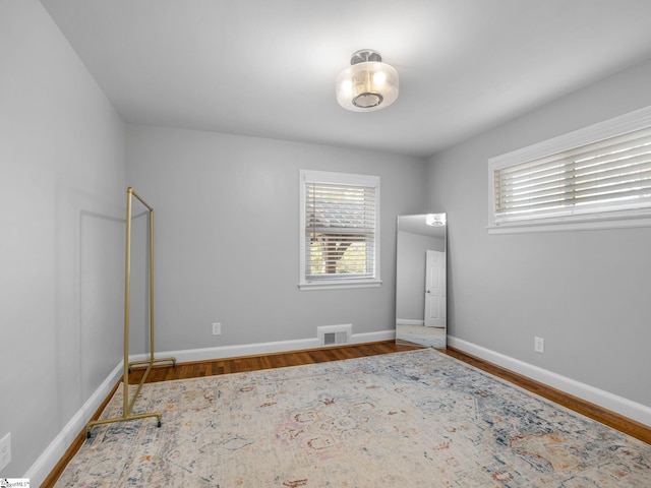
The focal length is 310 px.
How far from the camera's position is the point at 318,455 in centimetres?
185

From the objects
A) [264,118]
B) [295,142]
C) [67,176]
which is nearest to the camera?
[67,176]

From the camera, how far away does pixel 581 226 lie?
8.39ft

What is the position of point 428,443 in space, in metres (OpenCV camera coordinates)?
(0.65, 1.25, 1.96)

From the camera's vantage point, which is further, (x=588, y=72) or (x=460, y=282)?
(x=460, y=282)

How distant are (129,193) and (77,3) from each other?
106cm

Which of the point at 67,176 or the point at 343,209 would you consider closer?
the point at 67,176

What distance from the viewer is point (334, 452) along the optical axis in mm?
1878

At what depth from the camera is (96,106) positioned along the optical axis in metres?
2.48

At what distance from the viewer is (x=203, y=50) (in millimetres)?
2076

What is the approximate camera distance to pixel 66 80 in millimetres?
1981

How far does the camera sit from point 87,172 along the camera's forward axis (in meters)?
2.31

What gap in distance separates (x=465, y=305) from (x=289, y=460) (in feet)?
9.02

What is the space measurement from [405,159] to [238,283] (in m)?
2.81

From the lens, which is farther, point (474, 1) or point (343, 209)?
point (343, 209)

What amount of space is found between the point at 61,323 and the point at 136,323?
1.45 metres

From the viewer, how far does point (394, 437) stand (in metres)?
2.03

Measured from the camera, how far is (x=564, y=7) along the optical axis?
5.57 ft

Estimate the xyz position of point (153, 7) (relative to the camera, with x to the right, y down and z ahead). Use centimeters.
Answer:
(-94, -129, 171)

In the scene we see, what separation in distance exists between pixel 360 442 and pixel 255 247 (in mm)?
2318

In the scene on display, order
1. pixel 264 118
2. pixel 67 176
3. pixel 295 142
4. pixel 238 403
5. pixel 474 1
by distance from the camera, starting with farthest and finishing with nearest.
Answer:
pixel 295 142
pixel 264 118
pixel 238 403
pixel 67 176
pixel 474 1

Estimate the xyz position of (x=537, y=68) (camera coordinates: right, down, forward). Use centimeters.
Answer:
(153, -127, 226)

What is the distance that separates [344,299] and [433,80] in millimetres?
2607
